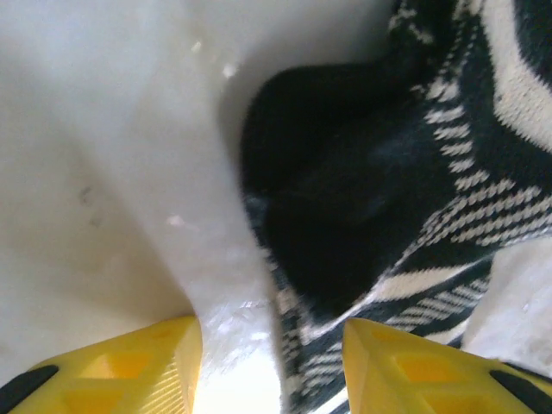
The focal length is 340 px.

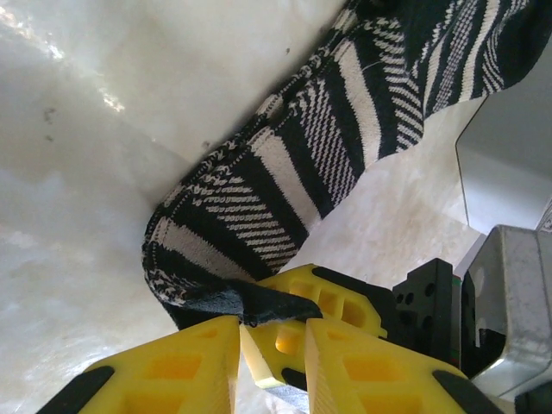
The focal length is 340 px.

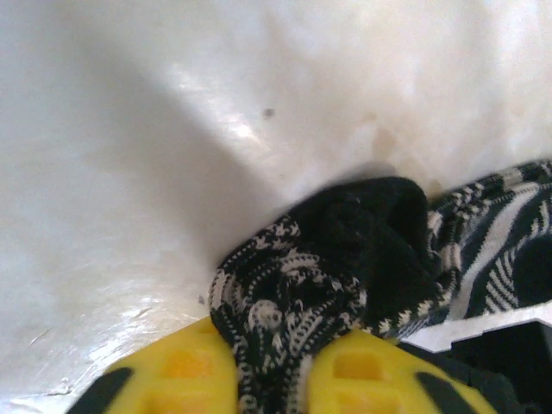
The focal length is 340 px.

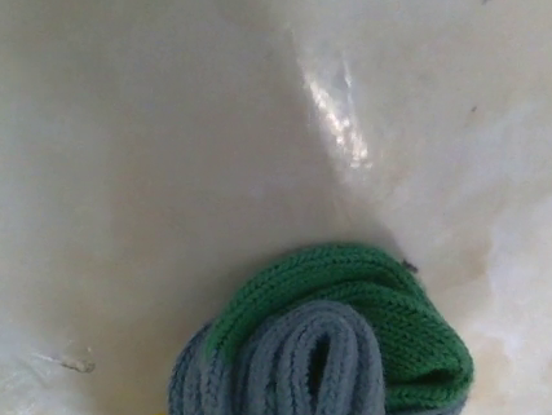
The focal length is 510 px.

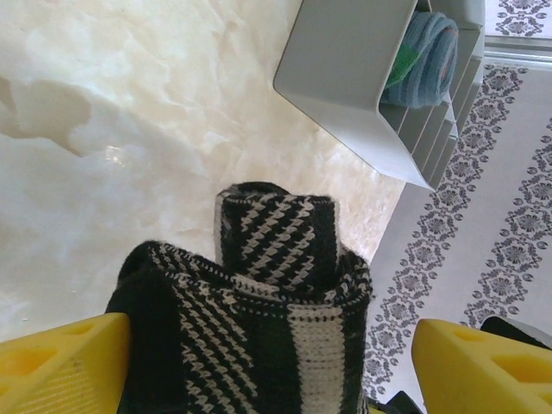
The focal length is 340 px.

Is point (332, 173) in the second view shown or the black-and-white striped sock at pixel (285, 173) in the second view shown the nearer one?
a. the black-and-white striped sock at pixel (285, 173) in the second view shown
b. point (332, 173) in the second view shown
a
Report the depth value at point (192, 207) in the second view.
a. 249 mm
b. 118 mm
b
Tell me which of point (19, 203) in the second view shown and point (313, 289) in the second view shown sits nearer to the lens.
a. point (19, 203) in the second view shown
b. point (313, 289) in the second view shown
a
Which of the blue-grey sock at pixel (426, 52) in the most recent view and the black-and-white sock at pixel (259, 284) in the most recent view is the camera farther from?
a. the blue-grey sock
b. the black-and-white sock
a
